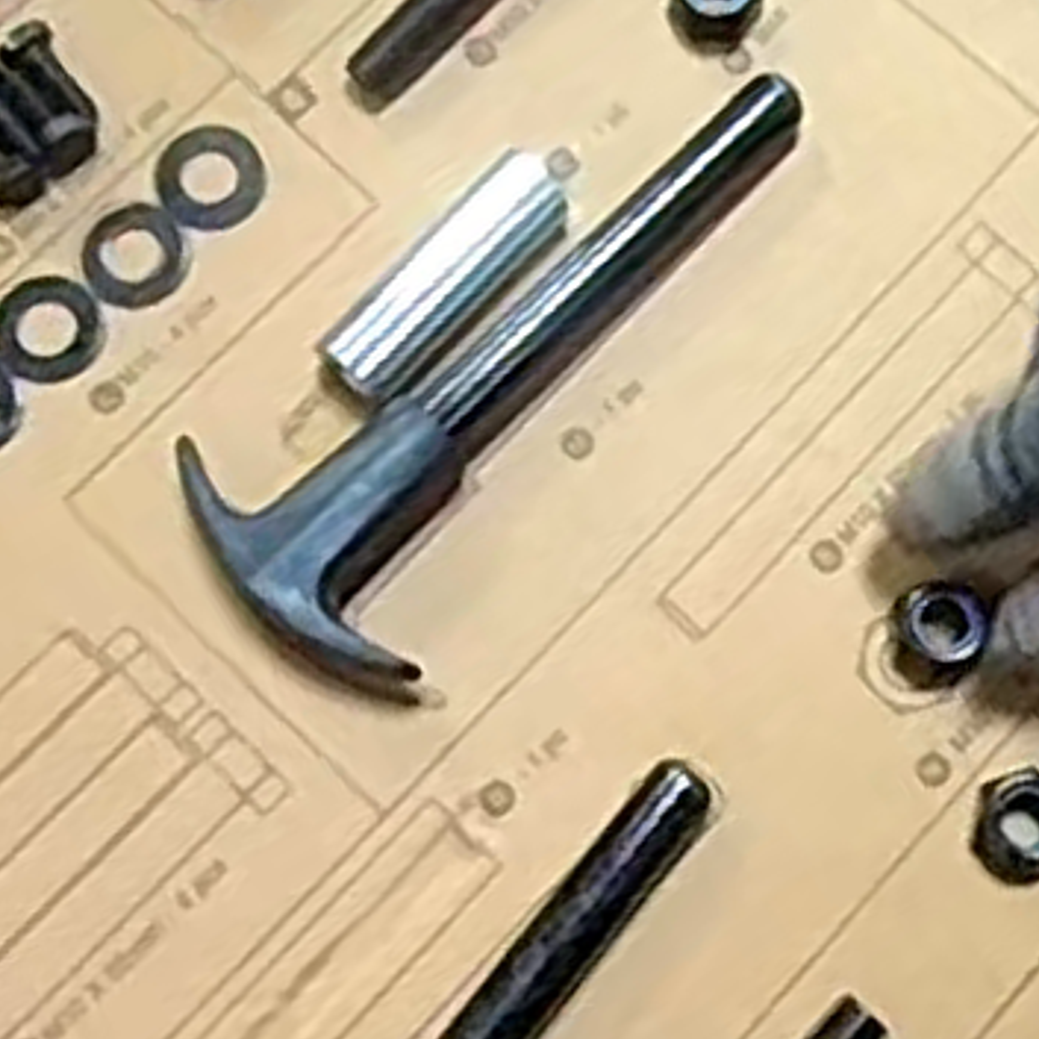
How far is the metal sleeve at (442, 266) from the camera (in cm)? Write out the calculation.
Edge pixels: (340, 392), (560, 173)
Actual size ≈ 5.5 cm
Size in the image = sqrt((560 - 340)^2 + (392 - 173)^2) = 310 px
Focal length ≈ 1880 px
Distance from the camera = focal length * actual size / size in the image = 1880 * 5.5 / 310 = 33.4 cm
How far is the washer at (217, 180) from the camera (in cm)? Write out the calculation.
Edge pixels: (153, 179), (267, 179)
Actual size ≈ 2.1 cm
Size in the image = 267 - 153 = 114 px
Distance from the camera = focal length * actual size / size in the image = 1880 * 2.1 / 114 = 34.6 cm
